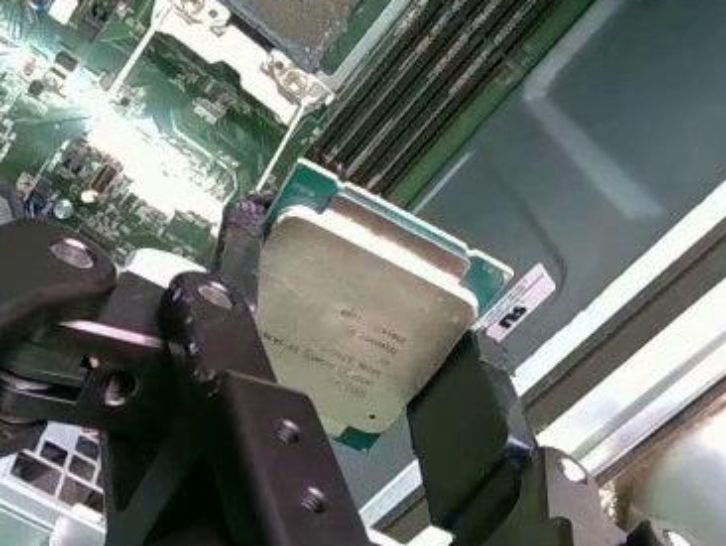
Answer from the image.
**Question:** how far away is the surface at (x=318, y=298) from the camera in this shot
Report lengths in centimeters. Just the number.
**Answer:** 14.7

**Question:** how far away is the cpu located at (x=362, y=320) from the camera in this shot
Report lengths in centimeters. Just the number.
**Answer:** 15.0

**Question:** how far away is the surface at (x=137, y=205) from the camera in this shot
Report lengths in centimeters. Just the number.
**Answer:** 32.0

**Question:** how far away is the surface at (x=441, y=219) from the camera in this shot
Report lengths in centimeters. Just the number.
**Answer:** 30.5

